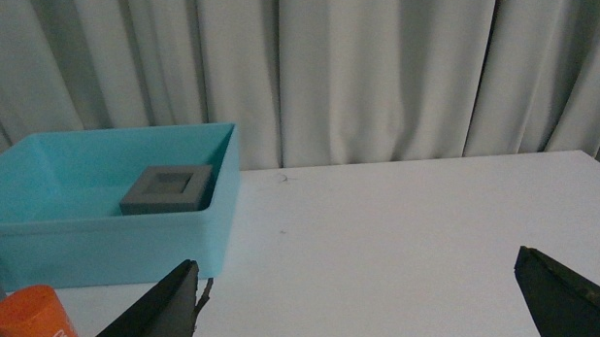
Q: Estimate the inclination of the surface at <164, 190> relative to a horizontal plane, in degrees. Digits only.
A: 10
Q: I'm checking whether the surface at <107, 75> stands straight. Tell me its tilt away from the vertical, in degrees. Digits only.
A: 5
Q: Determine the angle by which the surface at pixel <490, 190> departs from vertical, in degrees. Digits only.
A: 90
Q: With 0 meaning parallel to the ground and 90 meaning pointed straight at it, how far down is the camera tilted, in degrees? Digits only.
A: 30
